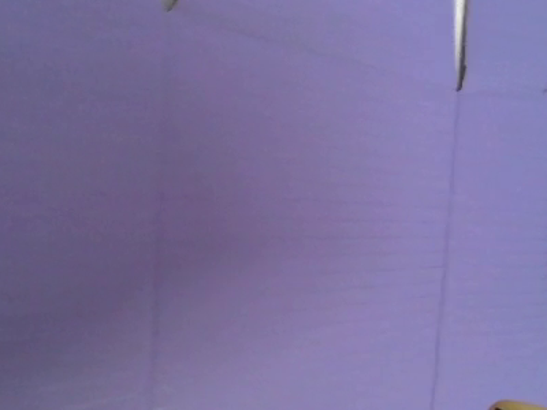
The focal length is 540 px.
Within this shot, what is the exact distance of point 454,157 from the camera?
174mm

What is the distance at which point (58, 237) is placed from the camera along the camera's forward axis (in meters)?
0.094

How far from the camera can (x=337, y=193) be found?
142mm

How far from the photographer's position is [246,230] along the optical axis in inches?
4.82

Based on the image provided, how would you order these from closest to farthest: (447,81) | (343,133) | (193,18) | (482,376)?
(193,18) < (343,133) < (447,81) < (482,376)

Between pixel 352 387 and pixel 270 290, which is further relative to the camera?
pixel 352 387

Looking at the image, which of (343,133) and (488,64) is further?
(488,64)

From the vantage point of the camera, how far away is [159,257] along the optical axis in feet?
0.354

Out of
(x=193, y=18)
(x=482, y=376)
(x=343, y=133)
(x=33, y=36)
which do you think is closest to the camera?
(x=33, y=36)

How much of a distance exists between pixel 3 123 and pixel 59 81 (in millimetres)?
13

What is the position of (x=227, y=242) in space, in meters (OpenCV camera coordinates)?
(-0.010, 0.008, 0.119)

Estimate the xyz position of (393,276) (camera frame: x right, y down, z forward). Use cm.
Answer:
(3.4, 2.1, 15.9)

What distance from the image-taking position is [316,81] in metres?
0.135

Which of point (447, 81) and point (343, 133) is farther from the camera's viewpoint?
point (447, 81)

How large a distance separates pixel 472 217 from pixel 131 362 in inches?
4.85

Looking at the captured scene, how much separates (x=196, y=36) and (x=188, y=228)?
4.0cm

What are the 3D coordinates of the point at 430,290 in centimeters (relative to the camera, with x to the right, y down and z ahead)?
(4.8, 2.7, 17.0)

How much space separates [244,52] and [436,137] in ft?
0.246

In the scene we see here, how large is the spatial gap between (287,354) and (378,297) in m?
0.035

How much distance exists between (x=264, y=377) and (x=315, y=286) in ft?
0.087

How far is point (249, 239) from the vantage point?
0.123 meters

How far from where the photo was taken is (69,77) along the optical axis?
94 millimetres

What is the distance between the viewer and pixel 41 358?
0.312 feet
